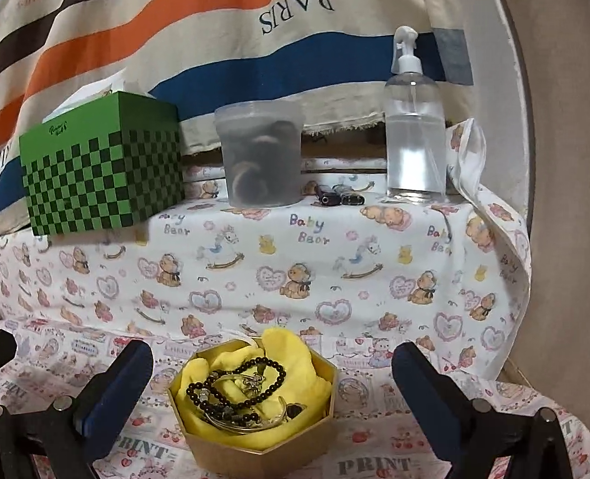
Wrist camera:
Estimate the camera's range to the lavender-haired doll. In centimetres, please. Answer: I can't see the lavender-haired doll here.
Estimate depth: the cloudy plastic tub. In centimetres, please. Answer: Roughly 26.2 centimeters.
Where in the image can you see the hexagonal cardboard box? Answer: (267, 453)
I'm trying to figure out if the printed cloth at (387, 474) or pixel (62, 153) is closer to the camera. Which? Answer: The printed cloth at (387, 474), it seems.
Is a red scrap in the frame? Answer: nope
